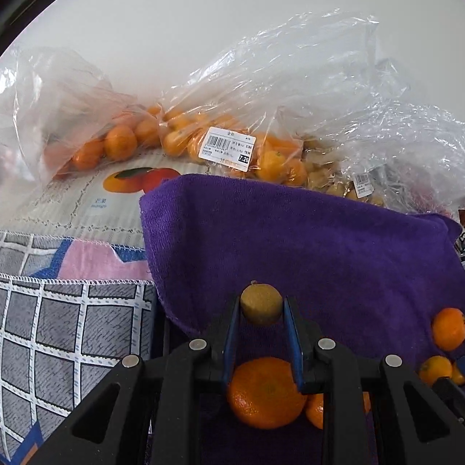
From this view, does the small yellow-brown fruit seen at (261, 302) appear wider than 44 mm?
Answer:
no
Toward the purple towel seen at (319, 247) in the image: is the mandarin seen at (266, 392) moved up or down?
Answer:
up
To be centred horizontally in the shot, must the purple towel seen at (319, 247) move to the right or to the left?
Answer:
left
Does the purple towel seen at (319, 247) have to move farther from or closer to the camera to get to the small yellow-brown fruit seen at (261, 302)?
Answer:
closer
Quick one: in the image, is the small yellow-brown fruit seen at (261, 302) down or up from the mandarin seen at (266, 392)?
Answer:
up
To end up at the mandarin seen at (266, 392), does the purple towel seen at (319, 247) have to move farther from the camera or closer to it?
Answer:
closer
